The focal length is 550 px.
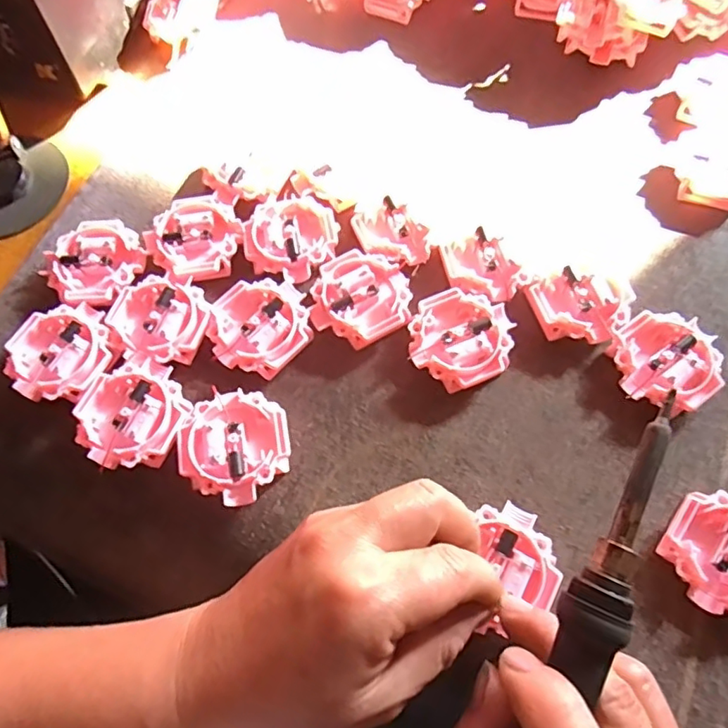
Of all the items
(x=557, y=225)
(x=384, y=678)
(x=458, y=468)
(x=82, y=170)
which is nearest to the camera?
(x=384, y=678)

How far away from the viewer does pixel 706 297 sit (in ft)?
1.026

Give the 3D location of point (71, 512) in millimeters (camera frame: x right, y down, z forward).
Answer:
(-150, 76, 285)

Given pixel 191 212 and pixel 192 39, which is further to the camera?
pixel 192 39

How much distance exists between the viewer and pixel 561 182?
1.125 feet

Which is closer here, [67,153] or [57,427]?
[57,427]

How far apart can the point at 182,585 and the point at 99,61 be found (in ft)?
1.126

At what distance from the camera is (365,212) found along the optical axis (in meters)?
0.323

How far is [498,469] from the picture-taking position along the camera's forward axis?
0.904ft

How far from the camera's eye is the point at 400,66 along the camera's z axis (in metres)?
0.388

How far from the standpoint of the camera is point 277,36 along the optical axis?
15.86 inches

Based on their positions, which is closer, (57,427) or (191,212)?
(57,427)

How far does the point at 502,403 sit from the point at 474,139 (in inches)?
7.03

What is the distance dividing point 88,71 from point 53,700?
14.47 inches

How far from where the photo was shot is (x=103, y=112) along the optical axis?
0.382 m

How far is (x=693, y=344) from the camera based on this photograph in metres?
0.285

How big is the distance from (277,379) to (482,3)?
0.327m

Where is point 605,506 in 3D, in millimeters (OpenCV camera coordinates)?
(117, 69, 268)

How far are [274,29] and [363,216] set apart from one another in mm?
192

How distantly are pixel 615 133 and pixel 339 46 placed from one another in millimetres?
202

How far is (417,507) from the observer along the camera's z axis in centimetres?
21.1

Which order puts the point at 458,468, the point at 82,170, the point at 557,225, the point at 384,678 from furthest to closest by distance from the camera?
the point at 82,170, the point at 557,225, the point at 458,468, the point at 384,678

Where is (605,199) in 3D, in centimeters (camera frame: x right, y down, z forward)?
(14.7, -10.0, 33.8)
